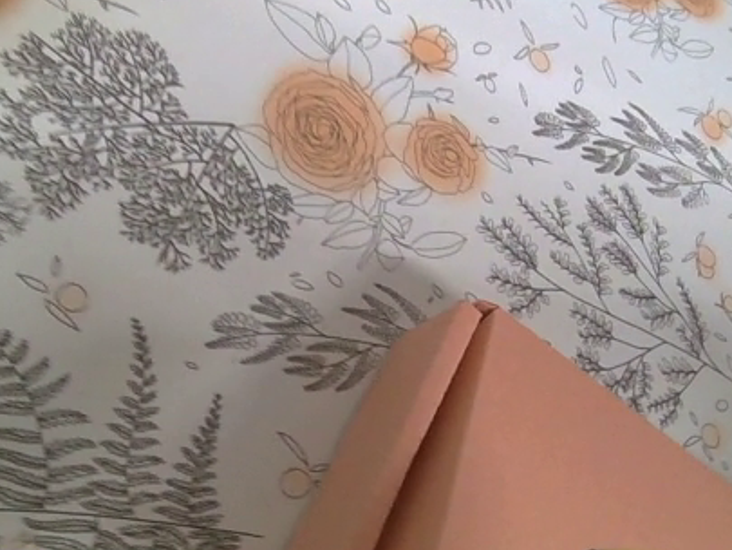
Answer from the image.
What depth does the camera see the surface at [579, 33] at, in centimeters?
approximately 28.4 cm
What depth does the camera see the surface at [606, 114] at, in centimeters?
approximately 27.8 cm
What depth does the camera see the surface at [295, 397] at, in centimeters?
approximately 18.7 cm
